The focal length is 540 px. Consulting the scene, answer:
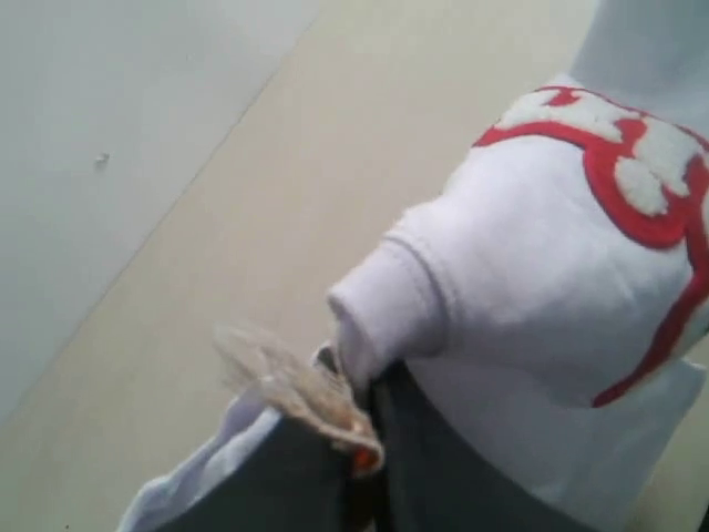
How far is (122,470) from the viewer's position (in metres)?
0.60

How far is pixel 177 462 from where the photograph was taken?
572mm

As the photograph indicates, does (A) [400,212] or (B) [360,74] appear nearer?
(A) [400,212]

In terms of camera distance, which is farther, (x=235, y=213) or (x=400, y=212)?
(x=235, y=213)

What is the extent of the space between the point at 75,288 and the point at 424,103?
1.691 ft

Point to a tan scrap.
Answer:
(293, 388)

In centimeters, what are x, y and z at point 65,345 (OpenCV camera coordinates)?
(-38.8, 14.0, 74.6)

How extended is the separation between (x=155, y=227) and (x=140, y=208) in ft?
0.12

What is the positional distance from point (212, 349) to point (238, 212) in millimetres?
188

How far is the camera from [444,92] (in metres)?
0.66

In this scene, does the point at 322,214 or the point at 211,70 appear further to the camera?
the point at 211,70

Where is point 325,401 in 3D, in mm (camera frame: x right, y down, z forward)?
(-5, 27, 91)

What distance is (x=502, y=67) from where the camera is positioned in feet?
2.07

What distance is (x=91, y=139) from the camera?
671 millimetres

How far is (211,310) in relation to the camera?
657 mm

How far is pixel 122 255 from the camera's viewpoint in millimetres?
765

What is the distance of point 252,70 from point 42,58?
28.9cm

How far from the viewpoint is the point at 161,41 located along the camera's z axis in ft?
2.26
